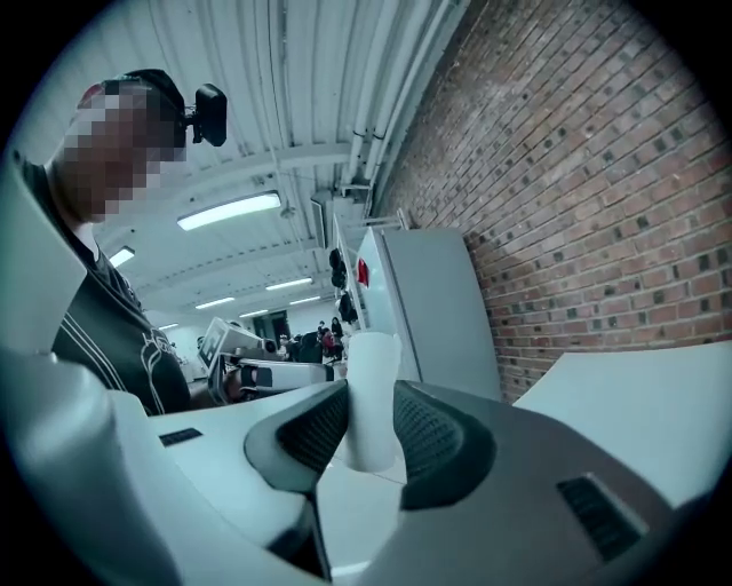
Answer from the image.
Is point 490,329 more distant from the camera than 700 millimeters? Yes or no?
Yes
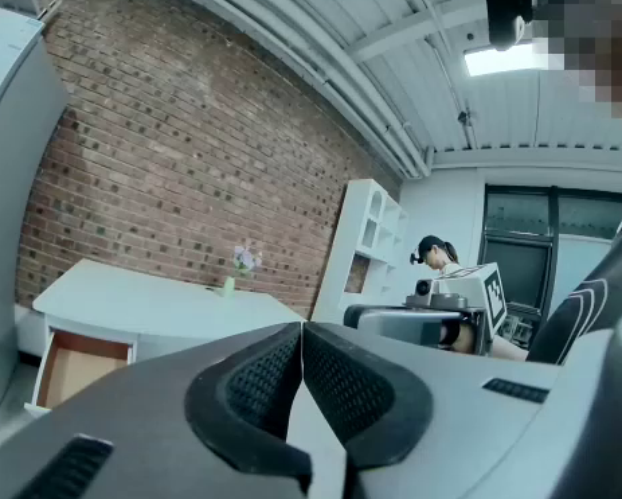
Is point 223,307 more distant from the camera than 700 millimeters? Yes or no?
Yes
